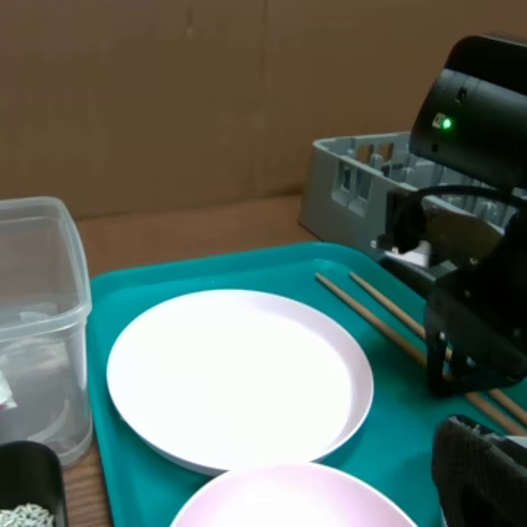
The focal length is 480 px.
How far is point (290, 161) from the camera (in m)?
0.674
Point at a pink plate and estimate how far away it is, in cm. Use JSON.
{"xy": [299, 495], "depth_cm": 23.3}
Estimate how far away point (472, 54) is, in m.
0.240
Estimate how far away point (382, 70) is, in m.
0.660
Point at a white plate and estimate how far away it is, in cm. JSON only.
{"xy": [240, 372], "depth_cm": 35.8}
